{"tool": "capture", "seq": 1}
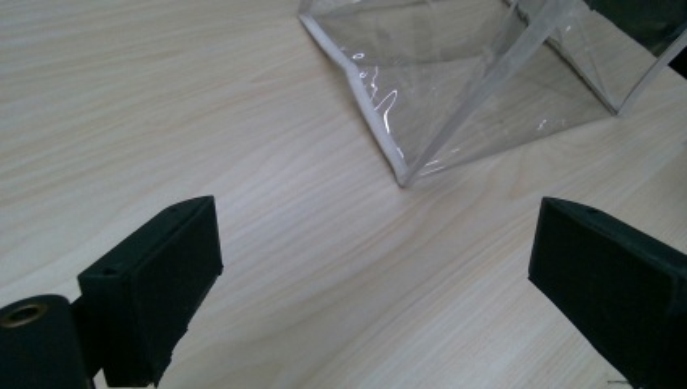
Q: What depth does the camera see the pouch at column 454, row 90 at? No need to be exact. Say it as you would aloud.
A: thirty-two centimetres
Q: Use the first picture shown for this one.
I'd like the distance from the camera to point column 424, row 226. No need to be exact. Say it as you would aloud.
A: twenty-five centimetres
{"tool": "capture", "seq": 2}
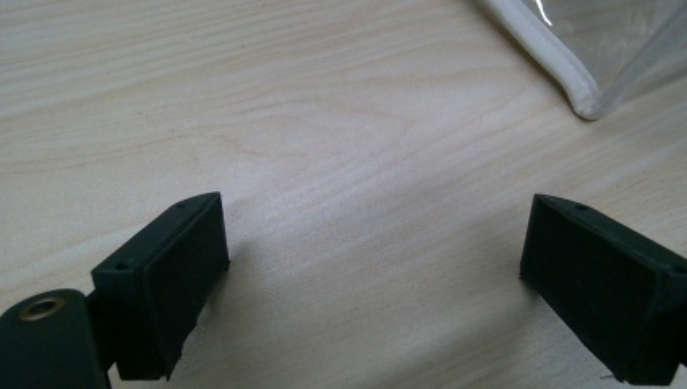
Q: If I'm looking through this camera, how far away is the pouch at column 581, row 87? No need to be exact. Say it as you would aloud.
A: thirteen centimetres
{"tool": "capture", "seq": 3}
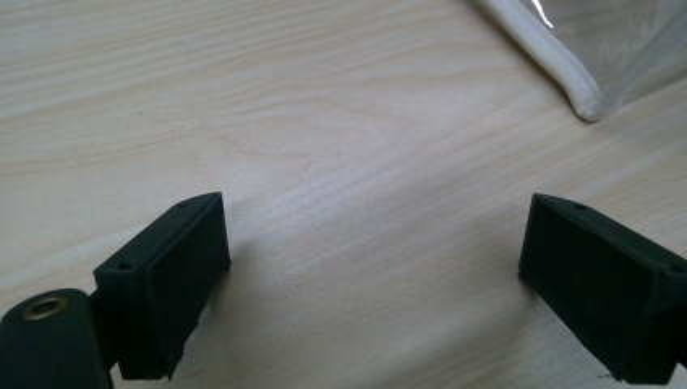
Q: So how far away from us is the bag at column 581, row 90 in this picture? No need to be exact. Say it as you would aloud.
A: thirteen centimetres
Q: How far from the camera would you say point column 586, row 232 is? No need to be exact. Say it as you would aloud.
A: seven centimetres
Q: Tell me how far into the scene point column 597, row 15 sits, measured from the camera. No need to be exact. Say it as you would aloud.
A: fifteen centimetres
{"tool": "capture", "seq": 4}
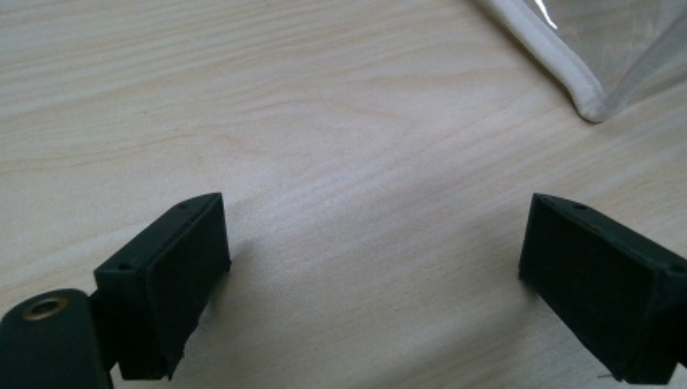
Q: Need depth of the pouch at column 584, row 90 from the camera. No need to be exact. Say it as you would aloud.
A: thirteen centimetres
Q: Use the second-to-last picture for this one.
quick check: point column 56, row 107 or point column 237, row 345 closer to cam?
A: point column 237, row 345
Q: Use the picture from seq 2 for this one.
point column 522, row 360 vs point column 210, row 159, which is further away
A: point column 210, row 159
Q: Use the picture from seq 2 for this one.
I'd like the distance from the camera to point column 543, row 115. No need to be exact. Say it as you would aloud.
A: thirteen centimetres
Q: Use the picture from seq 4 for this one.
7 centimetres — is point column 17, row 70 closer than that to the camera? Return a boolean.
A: false
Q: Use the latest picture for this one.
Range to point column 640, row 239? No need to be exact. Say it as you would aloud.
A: seven centimetres
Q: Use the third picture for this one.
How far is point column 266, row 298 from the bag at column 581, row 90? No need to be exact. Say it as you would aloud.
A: thirteen centimetres
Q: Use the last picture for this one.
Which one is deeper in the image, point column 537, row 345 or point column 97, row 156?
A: point column 97, row 156
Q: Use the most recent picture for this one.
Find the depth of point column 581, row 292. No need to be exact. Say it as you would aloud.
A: seven centimetres
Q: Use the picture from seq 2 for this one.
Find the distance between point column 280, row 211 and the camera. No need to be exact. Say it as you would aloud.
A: eleven centimetres
